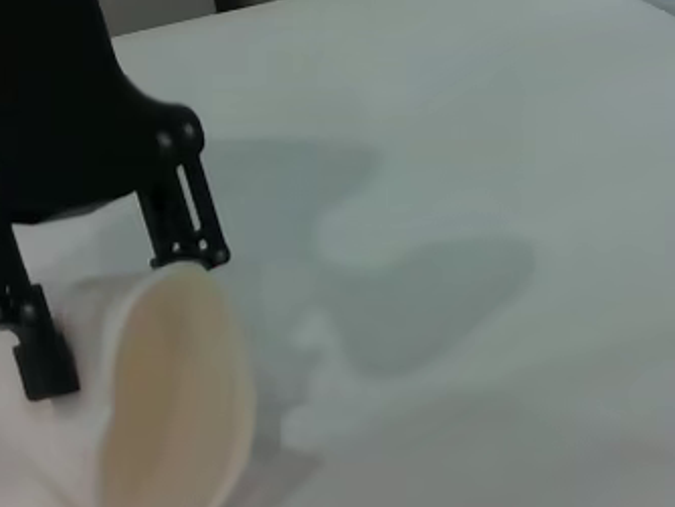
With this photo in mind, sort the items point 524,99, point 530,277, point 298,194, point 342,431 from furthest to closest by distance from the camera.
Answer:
point 524,99
point 298,194
point 530,277
point 342,431

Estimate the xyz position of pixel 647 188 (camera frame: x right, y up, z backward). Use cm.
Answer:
(14.2, 3.0, -55.3)

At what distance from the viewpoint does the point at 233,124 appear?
2.171 ft

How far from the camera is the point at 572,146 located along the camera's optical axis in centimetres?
59.6

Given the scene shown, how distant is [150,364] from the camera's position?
1.245 ft

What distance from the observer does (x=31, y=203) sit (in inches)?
13.83

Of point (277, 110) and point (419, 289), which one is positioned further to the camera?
point (277, 110)

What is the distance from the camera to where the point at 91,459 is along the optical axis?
1.205 feet

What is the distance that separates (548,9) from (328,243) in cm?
29.6

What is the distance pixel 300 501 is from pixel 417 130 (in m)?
0.275

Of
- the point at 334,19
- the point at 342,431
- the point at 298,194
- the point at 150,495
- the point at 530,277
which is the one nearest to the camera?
the point at 150,495

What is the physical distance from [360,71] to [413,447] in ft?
1.090

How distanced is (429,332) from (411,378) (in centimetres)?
3.0

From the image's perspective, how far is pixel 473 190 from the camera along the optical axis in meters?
0.569

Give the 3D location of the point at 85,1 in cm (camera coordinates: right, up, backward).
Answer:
(-7.2, 7.3, -36.0)

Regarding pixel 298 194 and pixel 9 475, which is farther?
pixel 298 194

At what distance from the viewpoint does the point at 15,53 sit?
0.349m

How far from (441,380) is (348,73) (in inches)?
11.70

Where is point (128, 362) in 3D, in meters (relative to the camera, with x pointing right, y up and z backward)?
(-0.063, -0.033, -0.374)

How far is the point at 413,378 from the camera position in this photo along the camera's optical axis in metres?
0.451

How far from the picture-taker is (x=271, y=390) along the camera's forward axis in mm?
455

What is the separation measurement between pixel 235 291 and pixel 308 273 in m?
0.032

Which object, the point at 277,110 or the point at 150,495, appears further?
the point at 277,110
